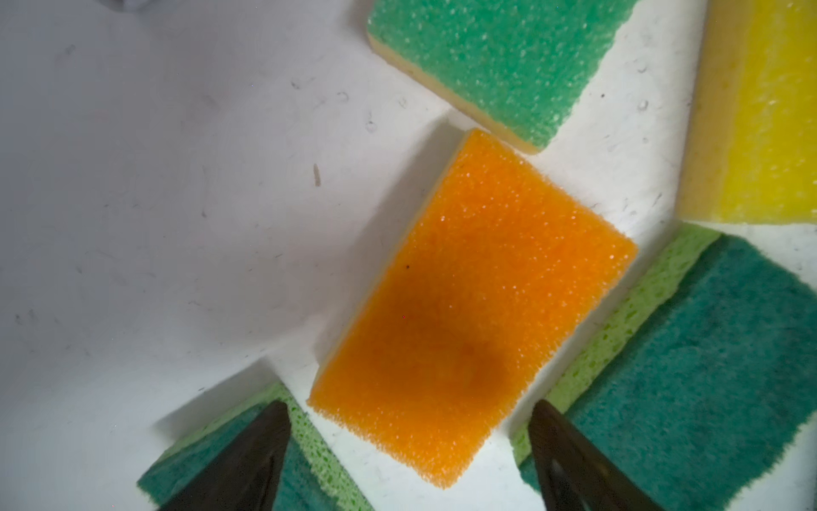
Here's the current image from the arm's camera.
Prompt: If the image is cropped to the columns between its left edge and the green sponges near <707, 354>'s center, is the orange sponge near <472, 305>'s center inside the crop?
Response: Yes

Prompt: If this photo is mirrored horizontally, which side of the green sponges near <707, 354> will the orange sponge near <472, 305> be on, right or left?
Response: Right

